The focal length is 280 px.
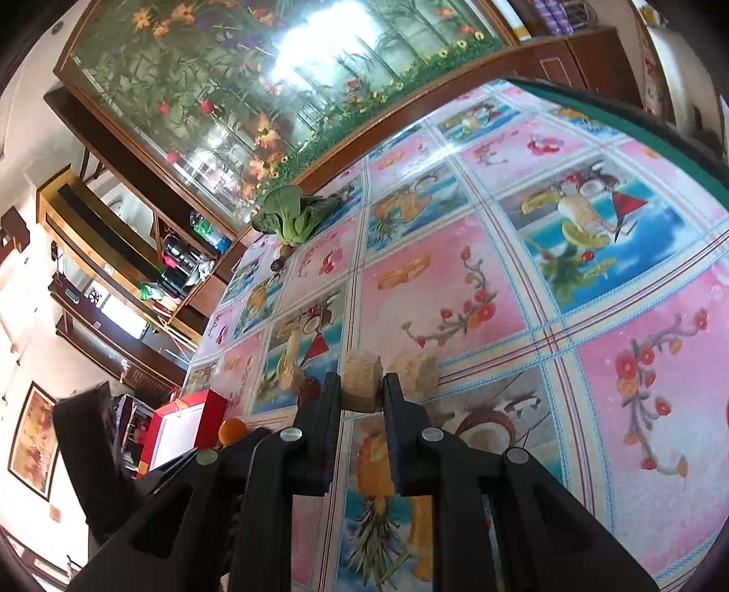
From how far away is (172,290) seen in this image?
150.9cm

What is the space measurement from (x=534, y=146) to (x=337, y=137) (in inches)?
43.66

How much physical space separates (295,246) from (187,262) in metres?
1.568

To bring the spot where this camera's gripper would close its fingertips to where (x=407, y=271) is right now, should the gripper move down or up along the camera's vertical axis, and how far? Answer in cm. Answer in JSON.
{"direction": "up", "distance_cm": 6.7}

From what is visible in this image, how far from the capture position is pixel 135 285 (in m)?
1.593

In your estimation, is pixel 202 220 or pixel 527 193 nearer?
pixel 527 193

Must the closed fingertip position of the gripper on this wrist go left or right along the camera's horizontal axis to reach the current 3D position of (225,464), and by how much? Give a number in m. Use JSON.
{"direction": "left", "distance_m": 0.041}

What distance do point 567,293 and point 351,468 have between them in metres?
0.161

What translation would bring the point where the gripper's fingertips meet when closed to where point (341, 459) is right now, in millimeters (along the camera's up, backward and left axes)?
(-59, -31, 14)

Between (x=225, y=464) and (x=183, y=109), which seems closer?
(x=225, y=464)

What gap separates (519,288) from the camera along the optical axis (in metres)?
0.149

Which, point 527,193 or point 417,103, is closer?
point 527,193

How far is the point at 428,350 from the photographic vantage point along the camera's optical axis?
170mm

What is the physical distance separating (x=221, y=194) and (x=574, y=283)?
1.590 m

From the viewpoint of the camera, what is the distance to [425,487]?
0.065 meters

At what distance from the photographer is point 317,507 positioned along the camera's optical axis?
0.145 metres

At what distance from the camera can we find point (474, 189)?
234 mm

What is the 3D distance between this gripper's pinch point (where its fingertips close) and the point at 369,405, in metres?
0.019

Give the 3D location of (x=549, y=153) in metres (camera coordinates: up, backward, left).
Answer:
(0.146, -0.190, -0.178)

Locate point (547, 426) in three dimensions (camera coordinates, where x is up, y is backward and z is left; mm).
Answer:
(-53, -97, -83)

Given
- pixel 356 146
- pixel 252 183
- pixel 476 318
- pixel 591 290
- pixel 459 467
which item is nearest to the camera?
pixel 459 467

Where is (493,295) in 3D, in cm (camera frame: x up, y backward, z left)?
(0.8, -16.0, -8.2)

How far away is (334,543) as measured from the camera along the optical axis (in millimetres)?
120

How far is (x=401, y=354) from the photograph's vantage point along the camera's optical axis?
183 mm

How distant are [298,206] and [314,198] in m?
0.033

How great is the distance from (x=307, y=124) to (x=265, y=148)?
0.232m

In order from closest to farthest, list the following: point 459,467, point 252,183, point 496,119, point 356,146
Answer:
point 459,467 → point 496,119 → point 356,146 → point 252,183
